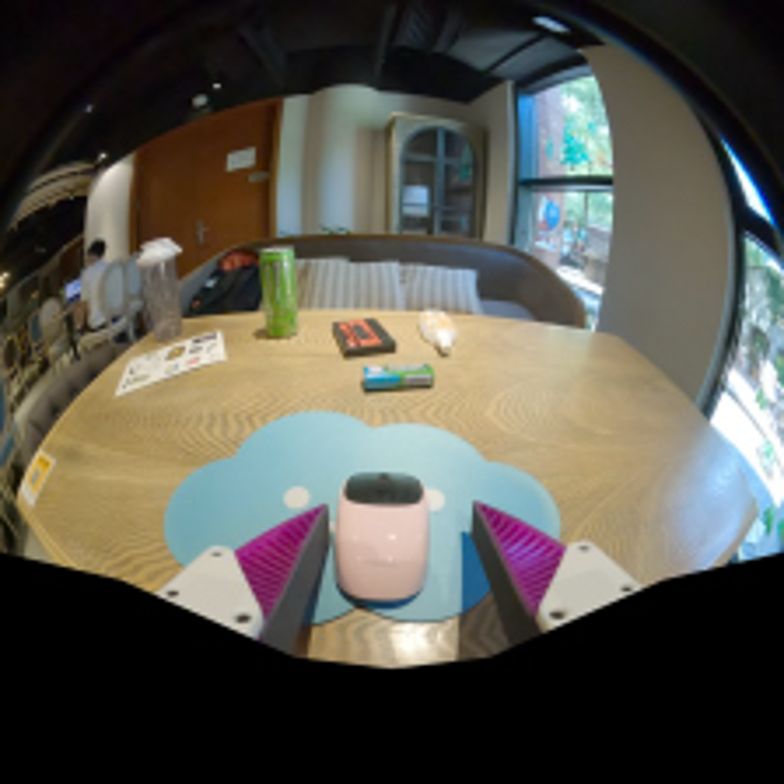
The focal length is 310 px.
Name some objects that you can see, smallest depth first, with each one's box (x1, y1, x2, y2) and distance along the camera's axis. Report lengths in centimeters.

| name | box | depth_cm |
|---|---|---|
| pink plastic device | [336, 472, 430, 602] | 16.0 |
| blue cloud-shaped placemat | [164, 413, 560, 623] | 25.3 |
| green battery pack | [364, 364, 434, 392] | 35.7 |
| green can | [259, 245, 298, 340] | 42.7 |
| clear plastic cup | [136, 238, 182, 343] | 43.1 |
| black and red box | [332, 318, 396, 357] | 45.9 |
| white printed paper | [116, 332, 228, 396] | 46.0 |
| white bottle | [420, 312, 458, 357] | 47.9 |
| striped cushion | [301, 259, 406, 312] | 122.1 |
| striped cushion | [402, 266, 483, 315] | 124.0 |
| gray sofa | [182, 234, 584, 329] | 139.4 |
| glass door cabinet | [388, 116, 483, 238] | 202.9 |
| white printed paper | [228, 147, 256, 172] | 208.7 |

